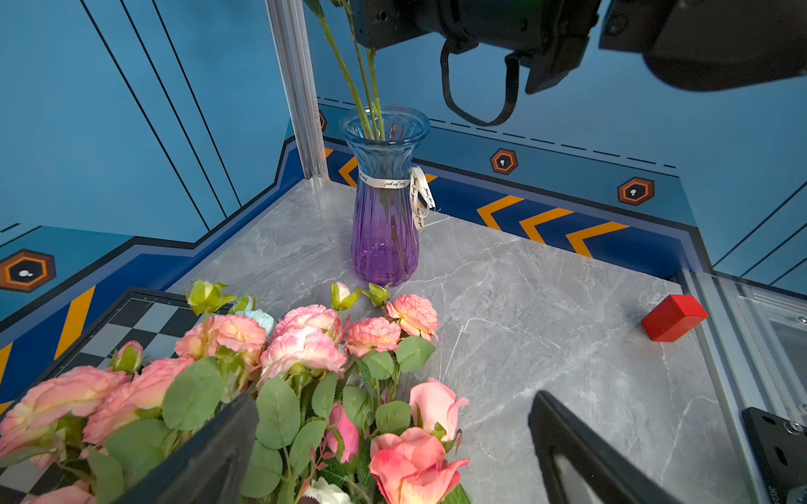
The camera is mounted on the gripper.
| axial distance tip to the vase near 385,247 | 0.28 m |
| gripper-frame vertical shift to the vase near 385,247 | 0.09 m down |
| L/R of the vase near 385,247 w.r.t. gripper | left |
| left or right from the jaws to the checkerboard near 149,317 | left |
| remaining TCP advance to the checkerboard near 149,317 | 0.21 m |
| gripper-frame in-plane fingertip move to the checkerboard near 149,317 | 0.31 m to the left and 0.14 m down |
